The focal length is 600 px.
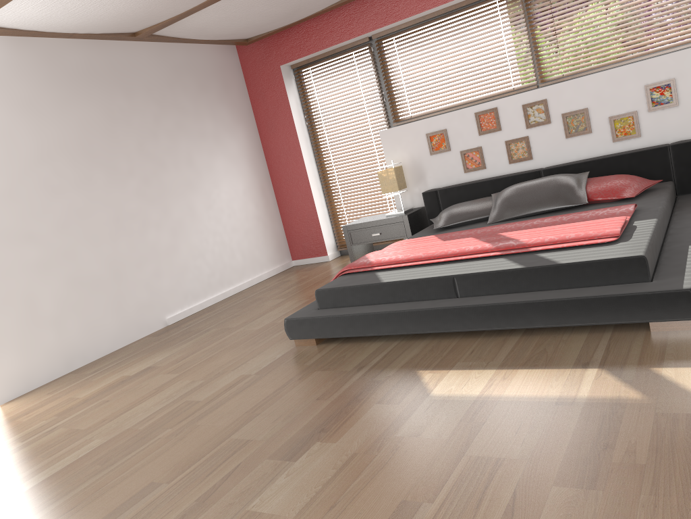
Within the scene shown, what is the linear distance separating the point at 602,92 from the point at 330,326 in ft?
9.56

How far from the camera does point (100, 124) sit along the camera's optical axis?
4.90m

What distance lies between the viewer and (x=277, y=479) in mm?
2137

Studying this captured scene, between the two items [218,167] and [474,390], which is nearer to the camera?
[474,390]

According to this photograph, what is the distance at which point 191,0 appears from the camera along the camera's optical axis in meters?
4.21

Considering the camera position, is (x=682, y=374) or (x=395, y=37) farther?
(x=395, y=37)

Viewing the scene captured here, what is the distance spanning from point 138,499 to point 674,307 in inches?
89.6

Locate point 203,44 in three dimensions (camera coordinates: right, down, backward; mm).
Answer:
(-1422, -2152, -5991)

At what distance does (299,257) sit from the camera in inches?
265

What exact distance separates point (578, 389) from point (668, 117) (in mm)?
3094

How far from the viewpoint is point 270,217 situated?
21.5ft

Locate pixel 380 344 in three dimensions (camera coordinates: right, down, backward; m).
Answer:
(0.20, 0.47, -3.33)

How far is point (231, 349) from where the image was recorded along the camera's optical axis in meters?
3.99

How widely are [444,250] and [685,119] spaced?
2.28 metres

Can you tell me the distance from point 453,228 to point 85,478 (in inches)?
122

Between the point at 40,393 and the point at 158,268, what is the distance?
4.89 ft

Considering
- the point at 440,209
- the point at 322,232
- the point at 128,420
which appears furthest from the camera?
the point at 322,232

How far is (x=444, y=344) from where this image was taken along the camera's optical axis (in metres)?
3.08

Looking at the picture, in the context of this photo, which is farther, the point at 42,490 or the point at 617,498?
the point at 42,490

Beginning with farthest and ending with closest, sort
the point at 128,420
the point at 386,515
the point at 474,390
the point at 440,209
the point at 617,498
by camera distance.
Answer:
the point at 440,209 > the point at 128,420 > the point at 474,390 > the point at 386,515 > the point at 617,498

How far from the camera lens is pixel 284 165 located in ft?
21.3

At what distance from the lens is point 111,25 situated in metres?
4.29

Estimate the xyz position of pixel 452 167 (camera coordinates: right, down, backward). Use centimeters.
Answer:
(97, -83, -541)
